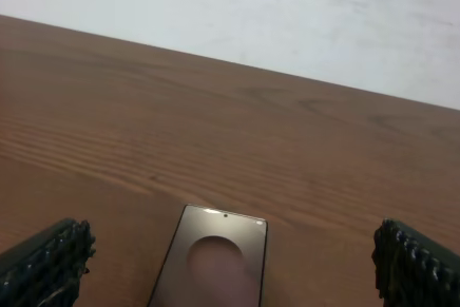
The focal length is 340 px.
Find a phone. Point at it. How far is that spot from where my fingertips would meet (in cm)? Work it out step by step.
Where the fingertips would meet: at (230, 238), depth ≈ 9.5 cm
Phone: at (211, 275), depth ≈ 25.9 cm
Ahead = object depth − fingertip depth = 25.9 − 9.5 = 16.4 cm
Right of the fingertips ≈ -1.6 cm
Down from the fingertips ≈ 8.7 cm
Total distance = √(ahead² + right² + down²) = √(16.4² + (-1.6)² + 8.7²) = 18.6 cm
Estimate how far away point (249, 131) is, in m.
0.440
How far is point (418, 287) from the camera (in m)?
0.080
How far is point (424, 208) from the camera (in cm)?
36.8
